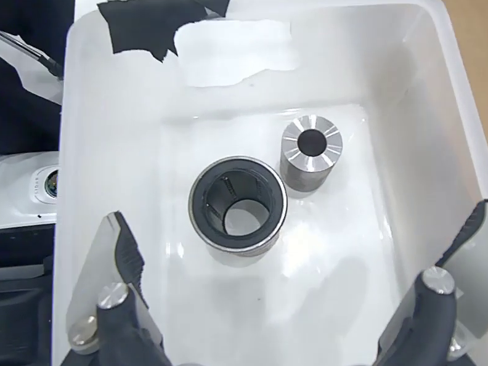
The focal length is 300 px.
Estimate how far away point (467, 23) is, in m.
0.267
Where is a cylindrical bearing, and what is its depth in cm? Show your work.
Position in the image: (310, 138)
Endpoints: (281, 153), (341, 153)
Apparent size = 341 - 281 = 60 px
Physical size ~ 3.7 cm
Depth = focal length * physical size / apparent size = 300 * 3.7 / 60 = 18.5 cm
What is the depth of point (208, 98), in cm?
21.9
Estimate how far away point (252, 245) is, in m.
0.149
